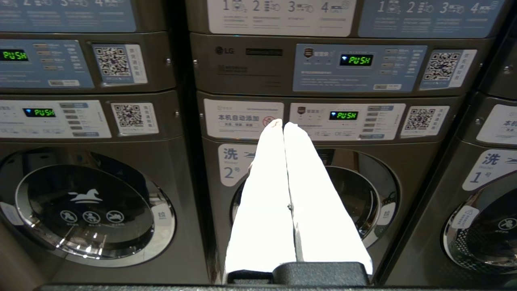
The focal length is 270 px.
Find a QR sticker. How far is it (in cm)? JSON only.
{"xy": [112, 57], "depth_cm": 57.0}
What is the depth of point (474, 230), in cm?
88.3
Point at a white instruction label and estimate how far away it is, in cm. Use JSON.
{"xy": [263, 17], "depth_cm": 52.1}
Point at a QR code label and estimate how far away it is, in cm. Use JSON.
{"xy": [135, 116], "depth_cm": 65.4}
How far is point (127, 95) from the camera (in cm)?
62.1
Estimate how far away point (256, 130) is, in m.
0.668
